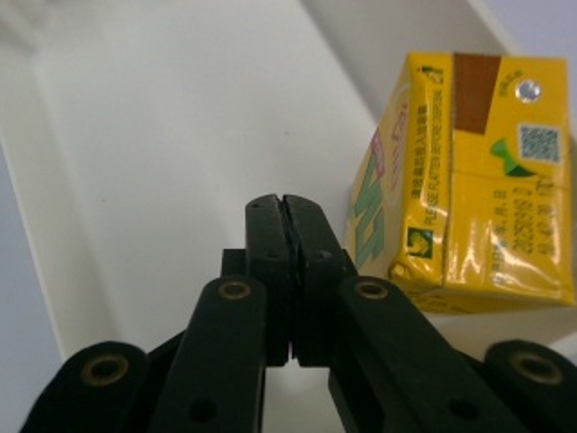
camera depth of pixel column 40, row 170: 20 cm
camera depth of the carton @ column 471, row 181: 10 cm
camera depth of the bin @ column 146, row 136: 22 cm
camera depth of pixel column 489, row 33: 14 cm
camera depth of pixel column 392, row 202: 11 cm
camera depth of pixel column 321, row 128: 22 cm
depth reading for pixel column 42, row 314: 20 cm
